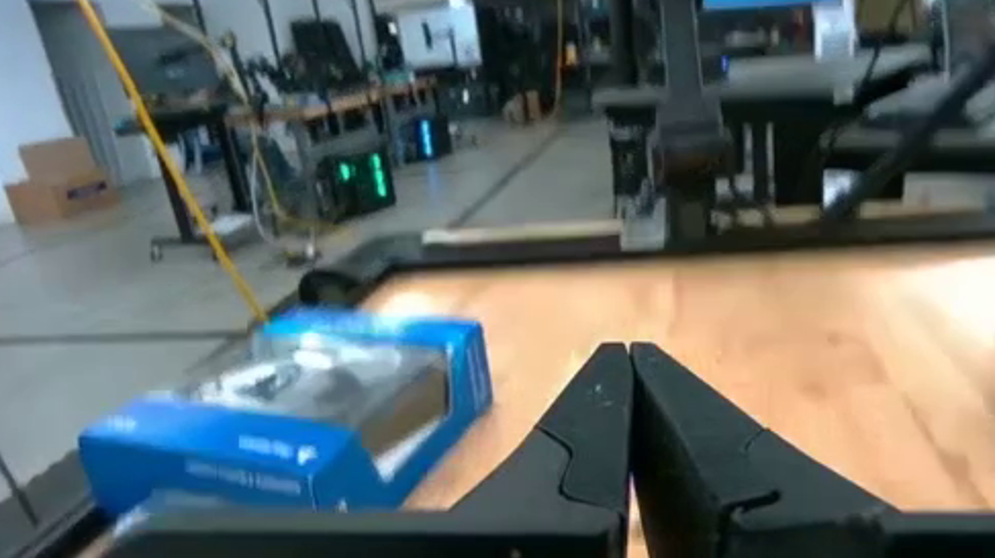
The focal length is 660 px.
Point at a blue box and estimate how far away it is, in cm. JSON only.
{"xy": [242, 442], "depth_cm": 34.9}
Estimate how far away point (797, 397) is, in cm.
45.3
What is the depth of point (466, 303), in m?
0.700
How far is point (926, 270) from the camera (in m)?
0.636
